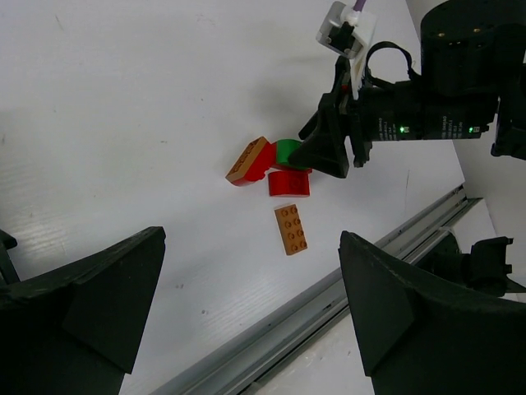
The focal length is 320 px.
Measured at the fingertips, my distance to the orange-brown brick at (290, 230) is 29 cm.
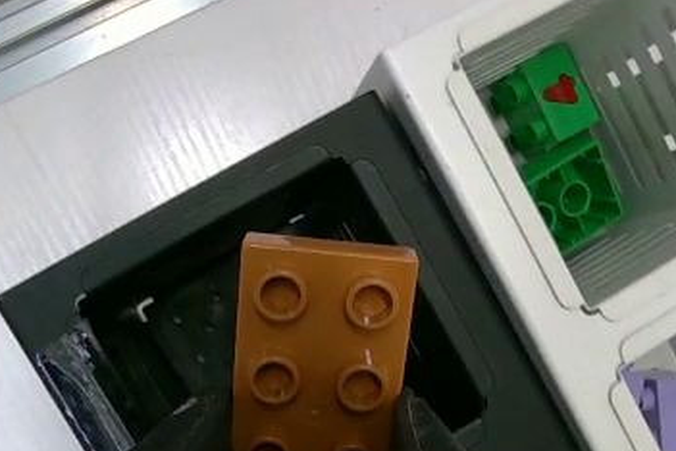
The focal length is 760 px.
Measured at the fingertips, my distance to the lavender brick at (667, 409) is 18 cm.
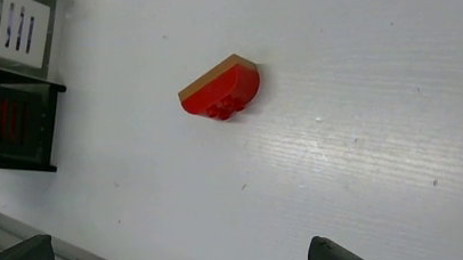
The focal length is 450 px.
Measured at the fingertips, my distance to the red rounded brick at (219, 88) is 23 cm.
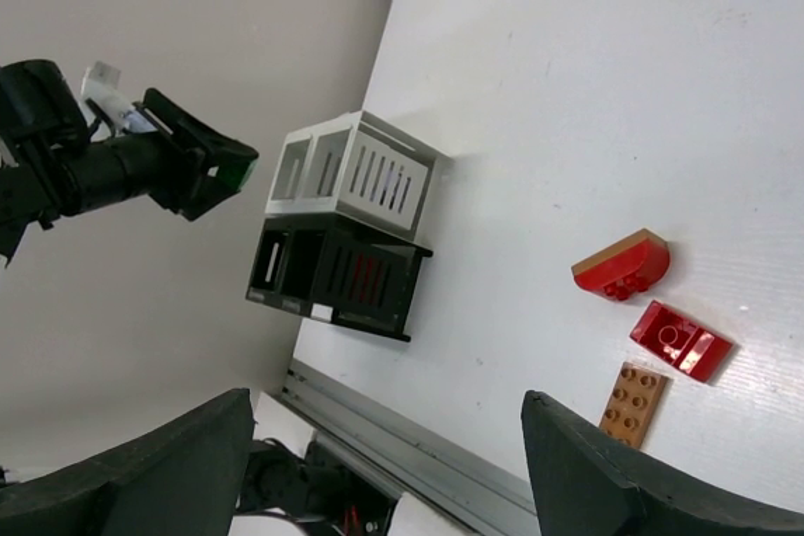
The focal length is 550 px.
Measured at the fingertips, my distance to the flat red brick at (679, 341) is 28 cm.
